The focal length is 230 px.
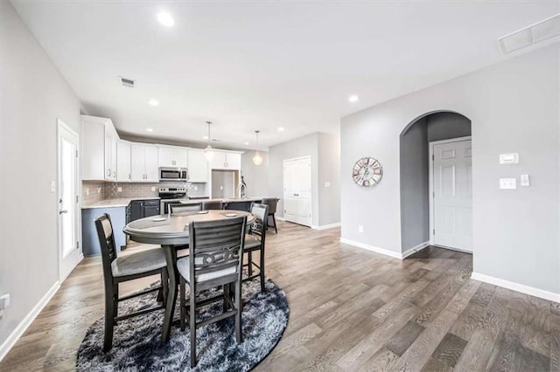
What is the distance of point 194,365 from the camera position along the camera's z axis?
4.86 feet

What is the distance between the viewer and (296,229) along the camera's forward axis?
5844 mm

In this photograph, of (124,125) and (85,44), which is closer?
(85,44)

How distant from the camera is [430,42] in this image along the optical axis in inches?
87.4

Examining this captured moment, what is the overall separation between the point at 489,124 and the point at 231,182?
21.9ft

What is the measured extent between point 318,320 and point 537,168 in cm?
276

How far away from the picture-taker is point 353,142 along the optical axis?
168 inches

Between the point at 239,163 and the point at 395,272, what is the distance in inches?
220

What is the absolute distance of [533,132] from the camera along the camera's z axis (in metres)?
2.39

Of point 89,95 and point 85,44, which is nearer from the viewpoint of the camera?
point 85,44

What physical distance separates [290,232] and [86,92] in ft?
14.8

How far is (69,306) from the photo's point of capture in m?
2.22

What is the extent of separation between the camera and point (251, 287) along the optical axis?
2.60 meters

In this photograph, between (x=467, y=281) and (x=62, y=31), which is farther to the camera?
(x=467, y=281)

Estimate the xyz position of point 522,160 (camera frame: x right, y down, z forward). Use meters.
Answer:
(2.64, -0.28, 2.45)

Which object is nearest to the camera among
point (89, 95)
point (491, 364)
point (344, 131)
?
point (491, 364)

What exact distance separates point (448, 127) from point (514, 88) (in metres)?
1.49

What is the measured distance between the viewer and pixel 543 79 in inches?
91.4

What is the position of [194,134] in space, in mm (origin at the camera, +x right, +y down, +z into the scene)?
(-2325, -1395, 6145)

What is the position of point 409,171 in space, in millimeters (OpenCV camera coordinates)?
(2151, -241, 3758)

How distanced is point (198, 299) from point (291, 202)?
179 inches

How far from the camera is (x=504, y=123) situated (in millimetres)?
2574

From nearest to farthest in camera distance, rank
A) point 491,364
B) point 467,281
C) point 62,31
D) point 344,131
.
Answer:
1. point 491,364
2. point 62,31
3. point 467,281
4. point 344,131
